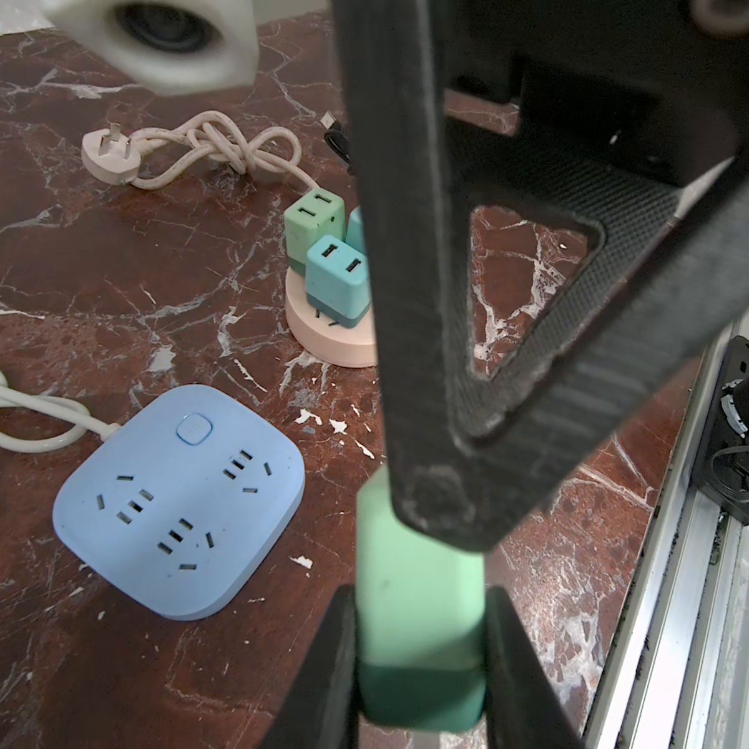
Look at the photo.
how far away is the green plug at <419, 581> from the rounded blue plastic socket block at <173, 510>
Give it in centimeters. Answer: 18.5 centimeters
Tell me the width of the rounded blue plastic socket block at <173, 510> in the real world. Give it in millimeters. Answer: 102 millimeters
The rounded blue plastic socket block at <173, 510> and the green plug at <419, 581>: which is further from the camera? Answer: the rounded blue plastic socket block
